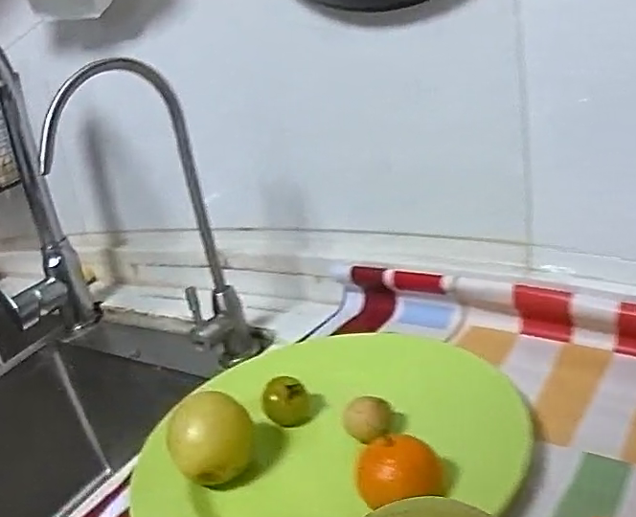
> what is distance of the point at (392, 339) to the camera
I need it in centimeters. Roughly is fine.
Maybe 39cm.
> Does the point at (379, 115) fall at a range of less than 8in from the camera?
No
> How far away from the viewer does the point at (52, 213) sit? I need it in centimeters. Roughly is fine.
Depth: 62cm.
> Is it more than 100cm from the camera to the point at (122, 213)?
No
